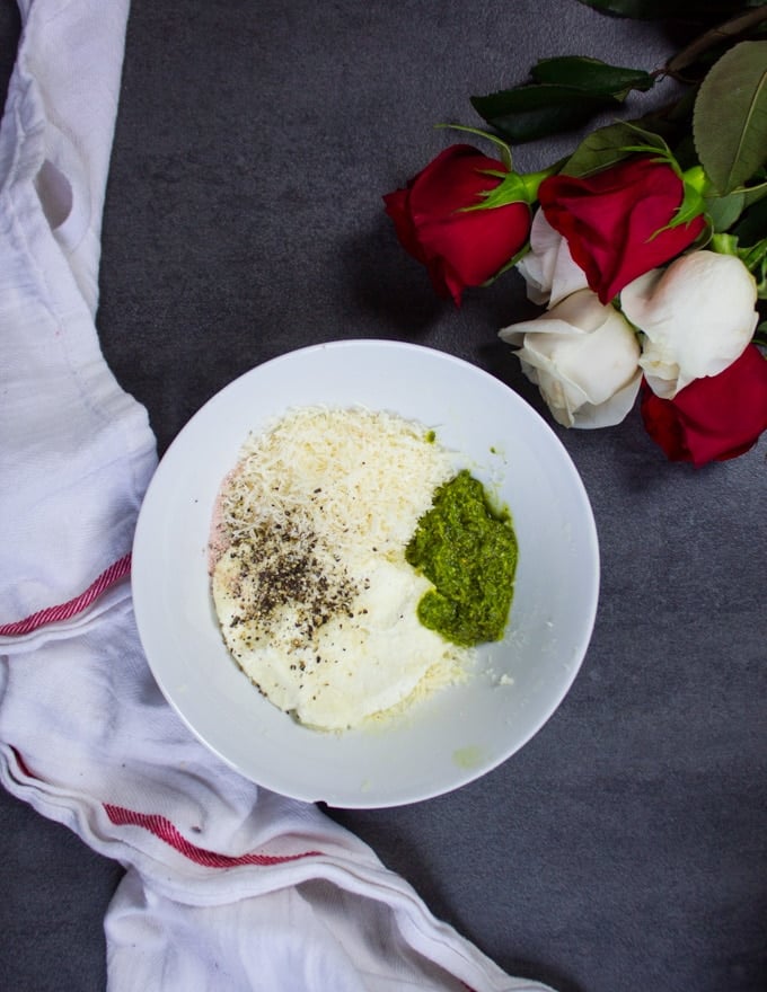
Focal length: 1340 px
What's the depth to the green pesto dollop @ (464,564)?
Its depth is about 616 mm.

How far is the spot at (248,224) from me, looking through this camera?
It's about 652 mm away.

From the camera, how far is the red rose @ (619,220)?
545 mm.

